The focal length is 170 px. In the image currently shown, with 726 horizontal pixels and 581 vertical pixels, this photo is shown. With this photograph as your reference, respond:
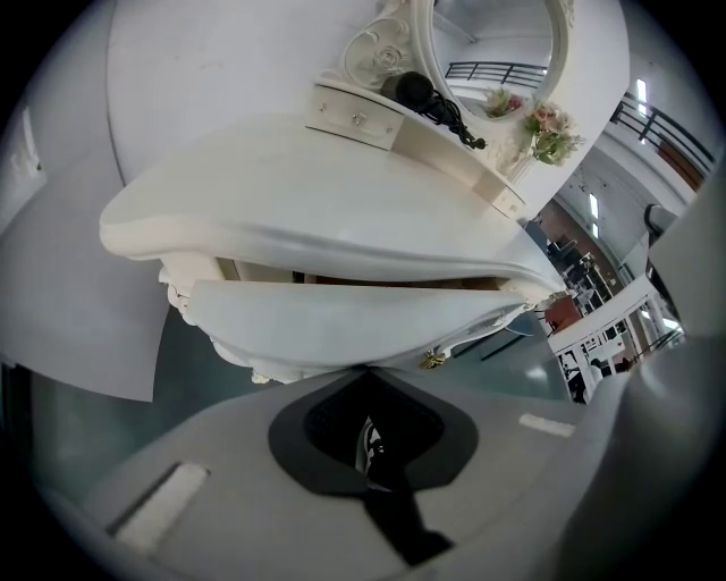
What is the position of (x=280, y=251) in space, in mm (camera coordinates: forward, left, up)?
(83, 44, 19)

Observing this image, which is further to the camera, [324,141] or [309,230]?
[324,141]

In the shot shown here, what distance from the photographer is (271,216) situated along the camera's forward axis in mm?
84

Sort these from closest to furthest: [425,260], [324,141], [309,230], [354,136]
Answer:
[309,230], [425,260], [324,141], [354,136]

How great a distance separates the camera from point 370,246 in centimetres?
9.5

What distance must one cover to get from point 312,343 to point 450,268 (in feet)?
0.371

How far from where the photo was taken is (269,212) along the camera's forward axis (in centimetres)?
8.5

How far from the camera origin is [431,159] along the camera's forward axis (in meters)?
0.395

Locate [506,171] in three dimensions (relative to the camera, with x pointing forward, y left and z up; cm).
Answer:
(41.3, -47.4, 39.1)

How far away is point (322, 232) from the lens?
0.292 ft

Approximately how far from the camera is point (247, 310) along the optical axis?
100mm

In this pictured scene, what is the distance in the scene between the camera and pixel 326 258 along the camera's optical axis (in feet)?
0.298

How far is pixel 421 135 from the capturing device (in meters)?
0.295

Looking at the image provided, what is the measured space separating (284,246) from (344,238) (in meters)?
0.032

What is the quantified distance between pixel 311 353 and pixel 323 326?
19 millimetres

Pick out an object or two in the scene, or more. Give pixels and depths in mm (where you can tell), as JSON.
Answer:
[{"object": "small brass knob", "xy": [431, 361]}, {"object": "drawer", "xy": [339, 322], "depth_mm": 106}]

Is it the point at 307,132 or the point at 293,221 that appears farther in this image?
the point at 307,132

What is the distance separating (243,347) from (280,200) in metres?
0.099
